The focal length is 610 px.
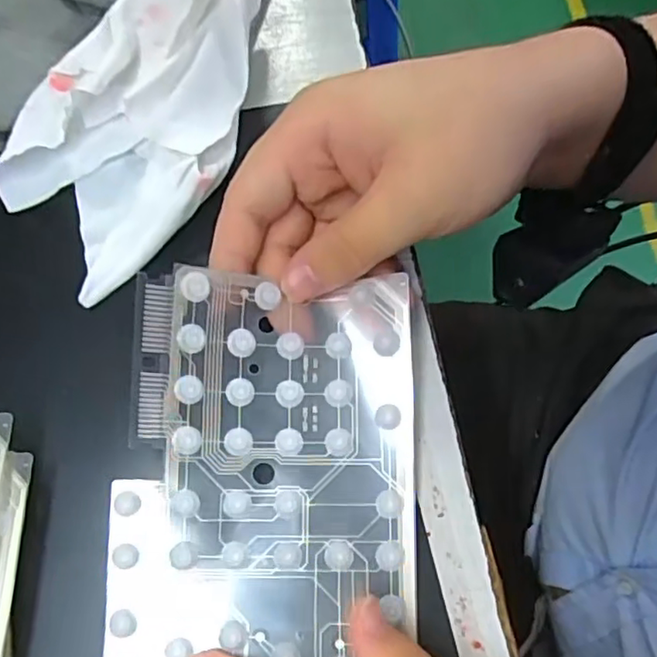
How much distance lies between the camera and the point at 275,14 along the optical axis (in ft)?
1.12

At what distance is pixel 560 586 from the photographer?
0.34 m

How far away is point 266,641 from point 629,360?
33.9 cm

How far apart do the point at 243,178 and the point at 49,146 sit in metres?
0.11

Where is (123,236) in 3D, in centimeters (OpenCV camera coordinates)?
(-8.8, -3.8, 27.4)

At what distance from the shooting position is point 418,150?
21.7 cm

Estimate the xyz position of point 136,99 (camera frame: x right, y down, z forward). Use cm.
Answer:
(-8.5, -9.9, 29.1)

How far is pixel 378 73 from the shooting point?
0.745ft

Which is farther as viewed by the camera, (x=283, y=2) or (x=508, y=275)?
(x=283, y=2)

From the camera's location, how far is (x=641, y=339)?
45.8 centimetres

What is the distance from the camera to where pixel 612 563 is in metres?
0.31

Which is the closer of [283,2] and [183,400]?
[183,400]

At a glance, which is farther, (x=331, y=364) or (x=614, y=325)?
(x=614, y=325)

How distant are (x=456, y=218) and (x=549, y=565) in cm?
24.0

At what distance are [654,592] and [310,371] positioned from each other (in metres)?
0.21

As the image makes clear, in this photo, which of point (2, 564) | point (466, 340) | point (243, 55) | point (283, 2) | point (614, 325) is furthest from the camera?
point (466, 340)

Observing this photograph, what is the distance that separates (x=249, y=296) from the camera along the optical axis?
240mm

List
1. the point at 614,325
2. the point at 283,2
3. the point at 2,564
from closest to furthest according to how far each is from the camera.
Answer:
the point at 2,564, the point at 283,2, the point at 614,325

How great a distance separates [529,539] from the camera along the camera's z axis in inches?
15.40

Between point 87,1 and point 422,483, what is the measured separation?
0.27 m

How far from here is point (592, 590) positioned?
0.32 meters

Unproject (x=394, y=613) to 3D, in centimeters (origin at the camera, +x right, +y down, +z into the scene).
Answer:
(2.3, 10.1, 20.5)

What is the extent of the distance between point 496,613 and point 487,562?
18mm
